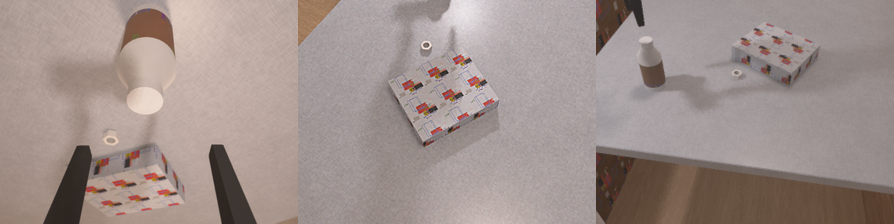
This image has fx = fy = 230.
The depth of the box at x=133, y=183 is 18.7 inches.
Along the camera's viewing axis, the nut at x=111, y=140 is 17.3 inches out.
In this image, the depth of the bottle at x=147, y=57 is roughly 7.9 inches.
The segment joining the box at x=133, y=183 and the spot at x=113, y=180 has a length of 1.6 inches.
distance from the nut at x=111, y=140 to the spot at x=249, y=170 is roughly 12.3 inches
Looking through the camera, the spot at x=249, y=170 is about 20.2 inches away.
